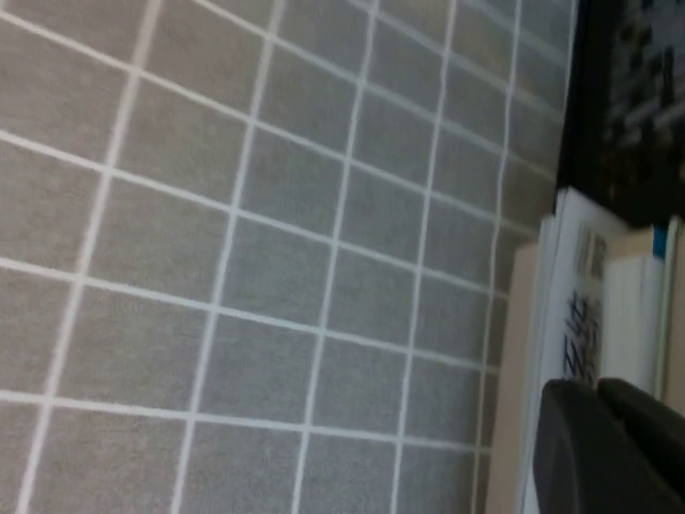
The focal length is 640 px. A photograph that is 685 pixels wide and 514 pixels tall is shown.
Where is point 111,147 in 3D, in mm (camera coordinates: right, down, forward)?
(-78, -41, 223)

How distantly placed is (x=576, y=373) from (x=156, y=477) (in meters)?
0.173

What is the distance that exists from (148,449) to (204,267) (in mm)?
65

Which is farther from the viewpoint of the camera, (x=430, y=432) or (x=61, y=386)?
(x=430, y=432)

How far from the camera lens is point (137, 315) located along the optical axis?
21.9 centimetres

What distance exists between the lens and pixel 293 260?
25.6 cm

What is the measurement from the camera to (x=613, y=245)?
294 millimetres

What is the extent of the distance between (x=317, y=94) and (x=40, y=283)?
5.32 inches

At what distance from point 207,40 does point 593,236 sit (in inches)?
7.26

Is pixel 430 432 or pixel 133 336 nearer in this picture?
pixel 133 336

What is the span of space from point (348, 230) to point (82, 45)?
0.395 feet

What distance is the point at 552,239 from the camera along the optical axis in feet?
0.931

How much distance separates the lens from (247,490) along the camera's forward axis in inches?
9.18

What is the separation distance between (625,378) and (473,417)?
0.073 metres

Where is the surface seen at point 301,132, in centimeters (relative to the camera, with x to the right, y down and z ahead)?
(-1.5, -5.5, 26.7)

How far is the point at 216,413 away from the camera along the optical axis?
22.9cm

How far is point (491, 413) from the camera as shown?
305mm

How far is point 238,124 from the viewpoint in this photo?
9.91 inches

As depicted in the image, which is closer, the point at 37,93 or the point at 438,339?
the point at 37,93

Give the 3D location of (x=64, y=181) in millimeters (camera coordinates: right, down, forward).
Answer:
(-90, -28, 213)

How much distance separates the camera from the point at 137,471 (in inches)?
8.39
